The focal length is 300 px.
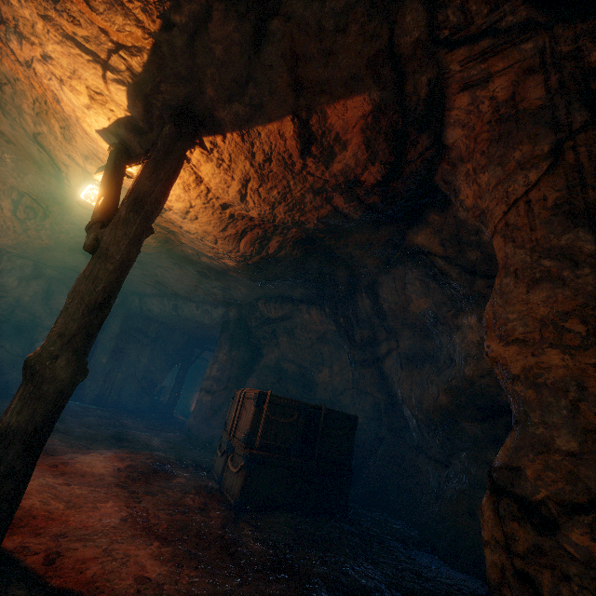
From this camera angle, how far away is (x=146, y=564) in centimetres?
253

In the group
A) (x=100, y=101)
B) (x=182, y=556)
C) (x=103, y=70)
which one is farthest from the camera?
(x=100, y=101)

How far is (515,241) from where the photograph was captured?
2631mm

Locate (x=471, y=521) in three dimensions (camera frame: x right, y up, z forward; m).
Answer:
(2.54, -3.28, 4.36)

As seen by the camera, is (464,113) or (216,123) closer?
(464,113)

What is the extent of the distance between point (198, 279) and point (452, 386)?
860 centimetres

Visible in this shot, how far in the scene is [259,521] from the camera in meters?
4.14

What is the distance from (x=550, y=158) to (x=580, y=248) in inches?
31.6

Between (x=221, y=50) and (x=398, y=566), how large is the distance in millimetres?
6365

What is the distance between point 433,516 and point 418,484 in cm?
96

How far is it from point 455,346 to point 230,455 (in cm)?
485

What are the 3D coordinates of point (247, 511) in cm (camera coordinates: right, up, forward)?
(-74, -313, 436)

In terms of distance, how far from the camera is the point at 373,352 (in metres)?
8.84

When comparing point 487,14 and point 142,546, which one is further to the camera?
point 142,546

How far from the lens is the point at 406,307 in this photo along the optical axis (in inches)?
285

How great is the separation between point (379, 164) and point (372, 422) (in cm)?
707

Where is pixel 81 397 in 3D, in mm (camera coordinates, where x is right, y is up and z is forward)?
(-9451, -4329, 13008)

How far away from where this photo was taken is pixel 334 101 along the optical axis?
3.43 metres

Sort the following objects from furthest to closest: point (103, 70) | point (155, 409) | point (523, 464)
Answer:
1. point (155, 409)
2. point (103, 70)
3. point (523, 464)

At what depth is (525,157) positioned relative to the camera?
8.56 feet

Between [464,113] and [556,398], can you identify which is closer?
[556,398]

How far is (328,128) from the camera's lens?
12.2ft

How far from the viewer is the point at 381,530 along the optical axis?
502 cm
